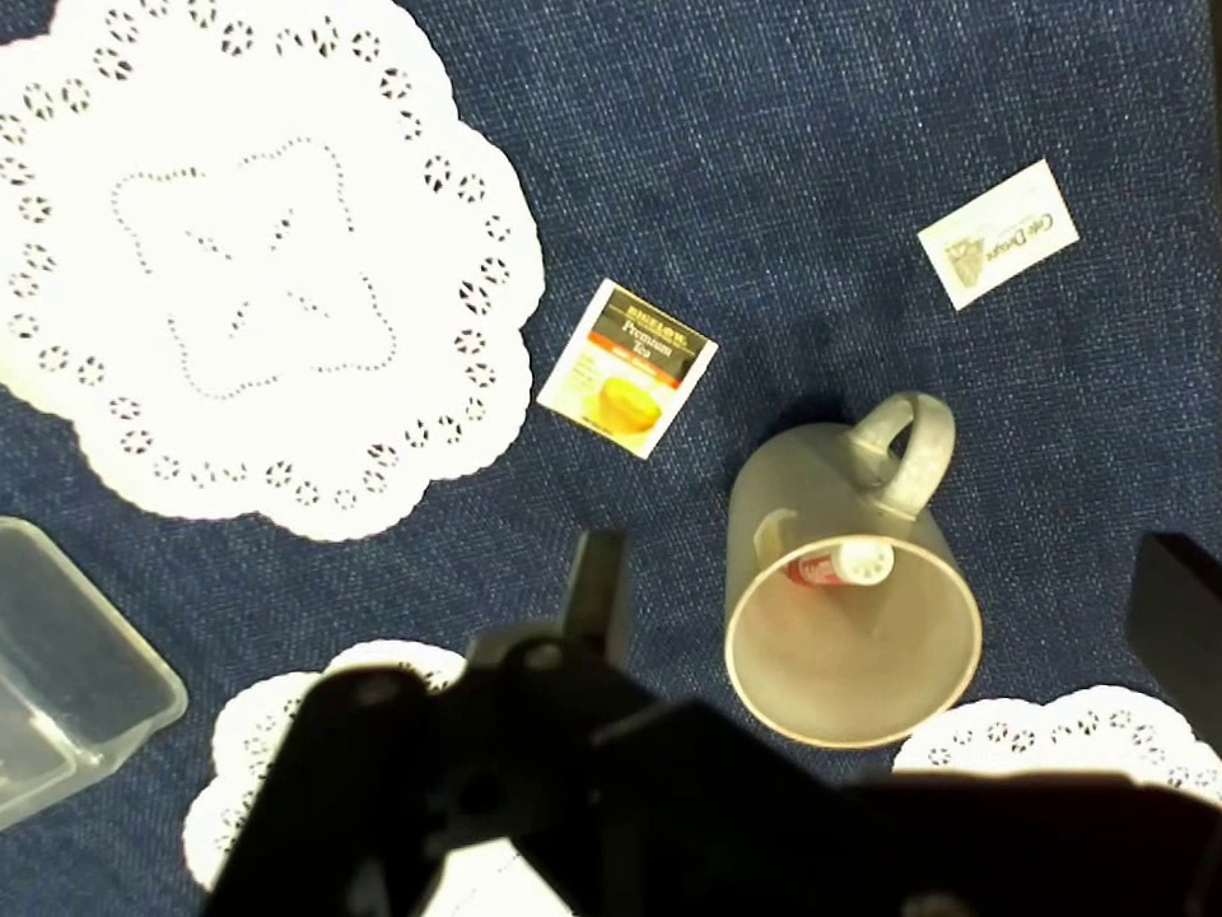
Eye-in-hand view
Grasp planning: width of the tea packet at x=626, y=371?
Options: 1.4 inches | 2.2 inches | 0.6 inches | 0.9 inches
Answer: 2.2 inches
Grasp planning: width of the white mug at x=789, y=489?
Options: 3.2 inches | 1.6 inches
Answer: 3.2 inches
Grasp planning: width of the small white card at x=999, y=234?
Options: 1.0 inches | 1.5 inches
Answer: 1.5 inches
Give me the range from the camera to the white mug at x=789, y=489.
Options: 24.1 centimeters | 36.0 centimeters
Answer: 36.0 centimeters
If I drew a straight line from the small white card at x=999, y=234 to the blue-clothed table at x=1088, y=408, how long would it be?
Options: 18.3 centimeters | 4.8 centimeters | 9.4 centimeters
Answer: 9.4 centimeters
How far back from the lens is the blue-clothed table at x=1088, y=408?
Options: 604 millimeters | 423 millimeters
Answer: 423 millimeters
